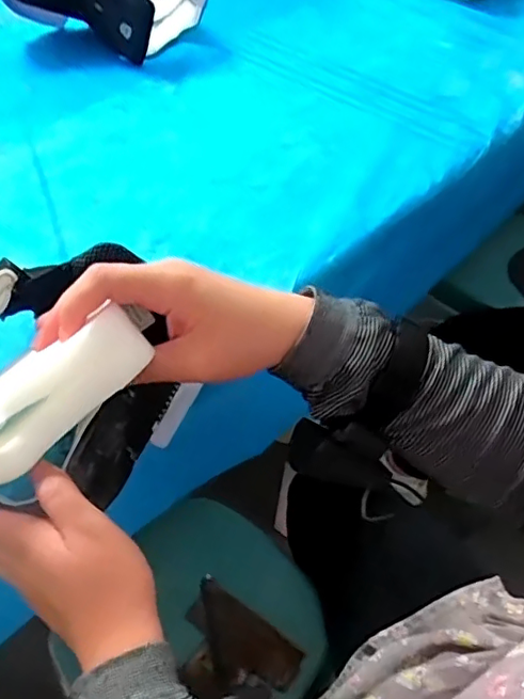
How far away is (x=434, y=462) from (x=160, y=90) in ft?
2.19

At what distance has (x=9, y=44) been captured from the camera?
0.94m

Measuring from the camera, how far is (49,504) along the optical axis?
32.7 cm

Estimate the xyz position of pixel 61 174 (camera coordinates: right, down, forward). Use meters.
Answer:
(-0.226, -0.194, 0.711)

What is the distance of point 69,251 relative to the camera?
637 mm

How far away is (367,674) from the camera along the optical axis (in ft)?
1.80

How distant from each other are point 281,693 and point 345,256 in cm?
46.7

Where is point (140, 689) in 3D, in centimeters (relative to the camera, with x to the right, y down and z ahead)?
(-6.1, 17.2, 29.6)

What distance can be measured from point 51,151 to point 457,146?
496 mm

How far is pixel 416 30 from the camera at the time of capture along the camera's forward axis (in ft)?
3.54

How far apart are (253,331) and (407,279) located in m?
0.76

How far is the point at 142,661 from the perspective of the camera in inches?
12.02

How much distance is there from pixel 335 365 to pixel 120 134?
0.55 m

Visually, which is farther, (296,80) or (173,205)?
(296,80)

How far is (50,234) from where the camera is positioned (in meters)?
0.65

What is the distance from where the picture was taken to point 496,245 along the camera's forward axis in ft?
3.98

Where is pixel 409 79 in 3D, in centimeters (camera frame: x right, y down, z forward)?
(20.6, -37.7, 93.8)

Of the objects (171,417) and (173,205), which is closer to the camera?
(171,417)

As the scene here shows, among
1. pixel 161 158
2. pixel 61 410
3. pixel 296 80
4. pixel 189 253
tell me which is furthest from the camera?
pixel 296 80

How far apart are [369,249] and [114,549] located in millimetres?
485

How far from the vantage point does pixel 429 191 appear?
75.0 centimetres

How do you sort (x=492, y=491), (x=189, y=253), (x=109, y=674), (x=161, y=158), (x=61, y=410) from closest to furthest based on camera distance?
(x=109, y=674) < (x=61, y=410) < (x=492, y=491) < (x=189, y=253) < (x=161, y=158)

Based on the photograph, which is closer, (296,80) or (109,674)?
(109,674)
